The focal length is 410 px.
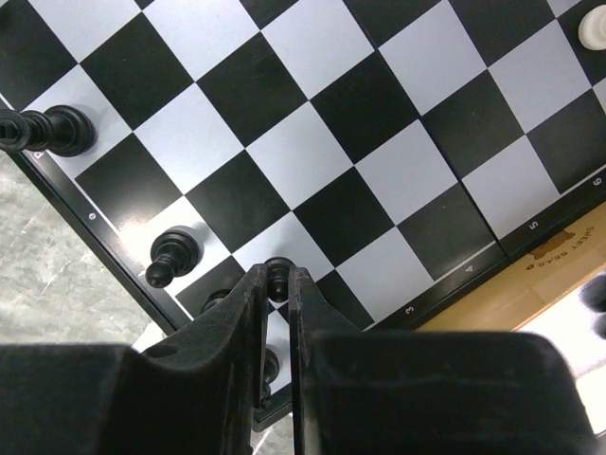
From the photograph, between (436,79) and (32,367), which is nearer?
(32,367)

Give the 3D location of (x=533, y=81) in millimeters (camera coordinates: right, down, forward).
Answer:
(92, -58, 165)

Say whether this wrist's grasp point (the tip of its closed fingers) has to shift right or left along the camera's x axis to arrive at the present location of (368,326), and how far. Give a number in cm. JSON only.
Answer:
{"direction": "right", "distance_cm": 3.8}

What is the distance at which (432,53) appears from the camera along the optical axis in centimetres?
16.0

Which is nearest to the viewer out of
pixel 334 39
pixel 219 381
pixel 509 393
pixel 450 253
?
pixel 509 393

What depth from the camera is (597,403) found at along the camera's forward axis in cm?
21.6

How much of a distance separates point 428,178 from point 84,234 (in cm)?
14.5

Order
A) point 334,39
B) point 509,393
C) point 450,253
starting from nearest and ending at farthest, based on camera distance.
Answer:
point 509,393
point 334,39
point 450,253

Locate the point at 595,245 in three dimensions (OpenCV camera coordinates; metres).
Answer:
(0.112, 0.007, 0.159)

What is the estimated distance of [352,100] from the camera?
6.40 inches

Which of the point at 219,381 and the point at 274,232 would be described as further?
the point at 274,232

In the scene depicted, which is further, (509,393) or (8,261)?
(8,261)

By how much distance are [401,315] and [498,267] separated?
4.7 cm

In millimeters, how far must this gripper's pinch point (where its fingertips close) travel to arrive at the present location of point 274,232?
29

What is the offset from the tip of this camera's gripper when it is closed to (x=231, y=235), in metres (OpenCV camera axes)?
(-0.022, -0.015, 0.023)

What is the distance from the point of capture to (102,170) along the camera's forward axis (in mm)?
163

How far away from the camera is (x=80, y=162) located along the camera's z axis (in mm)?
162

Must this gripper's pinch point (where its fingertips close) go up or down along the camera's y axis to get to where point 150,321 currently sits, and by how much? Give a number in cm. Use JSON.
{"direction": "down", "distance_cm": 2.8}

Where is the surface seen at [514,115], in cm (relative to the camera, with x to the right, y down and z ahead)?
(8.6, -4.6, 16.7)

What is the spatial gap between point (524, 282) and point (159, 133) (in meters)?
0.159

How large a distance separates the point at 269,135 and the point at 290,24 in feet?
0.138

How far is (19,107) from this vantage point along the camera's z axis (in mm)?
157

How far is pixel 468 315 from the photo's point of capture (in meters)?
0.174

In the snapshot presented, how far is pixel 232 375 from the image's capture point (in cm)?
7.8

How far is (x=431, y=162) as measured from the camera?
0.170 m

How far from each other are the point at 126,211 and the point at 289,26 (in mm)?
98

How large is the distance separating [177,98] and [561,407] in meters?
0.158
